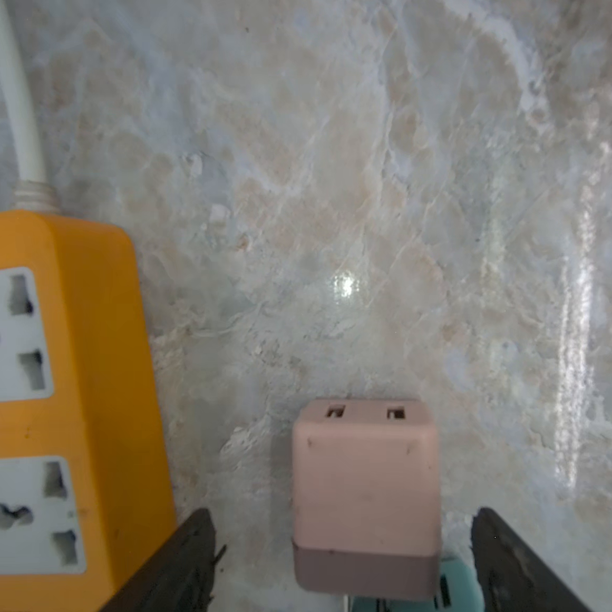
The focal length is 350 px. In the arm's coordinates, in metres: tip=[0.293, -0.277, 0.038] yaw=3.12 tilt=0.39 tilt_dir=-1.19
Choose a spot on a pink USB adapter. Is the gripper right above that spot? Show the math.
Pink USB adapter: at (366, 492)
Spot straight below the gripper: (346, 518)
Error right in the picture: about 0.005 m
Error up in the picture: about 0.007 m
Picture right, in the arm's axes = (cos(yaw), sin(yaw)) = (cos(3.12), sin(3.12)) = (-1.000, 0.022)
Picture up, in the arm's axes = (-sin(yaw), cos(yaw)) = (-0.022, -1.000)
Move = error right * picture right + error up * picture up = 0.005 * (-1.000, 0.022) + 0.007 * (-0.022, -1.000) = (-0.005, -0.007) m
New position = tip + move = (0.293, -0.277) + (-0.005, -0.007) = (0.288, -0.284) m
Distance to move = sqrt((-0.005)^2 + (-0.007)^2) = 0.009 m
Lined up (within 0.02 m)? 0.009 < 0.02, so yes
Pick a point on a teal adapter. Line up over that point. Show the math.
Teal adapter: at (454, 580)
Spot straight below the gripper: (346, 518)
Error right in the picture: about 0.032 m
Error up in the picture: about -0.028 m
Picture right, in the arm's axes = (cos(yaw), sin(yaw)) = (cos(3.12), sin(3.12)) = (-1.000, 0.022)
Picture up, in the arm's axes = (-sin(yaw), cos(yaw)) = (-0.022, -1.000)
Move = error right * picture right + error up * picture up = 0.032 * (-1.000, 0.022) + (-0.028) * (-0.022, -1.000) = (-0.031, 0.029) m
New position = tip + move = (0.293, -0.277) + (-0.031, 0.029) = (0.262, -0.248) m
Distance to move = sqrt((-0.031)^2 + 0.029^2) = 0.042 m
Lined up to begin with (within 0.02 m)? 0.042 >= 0.02, so no
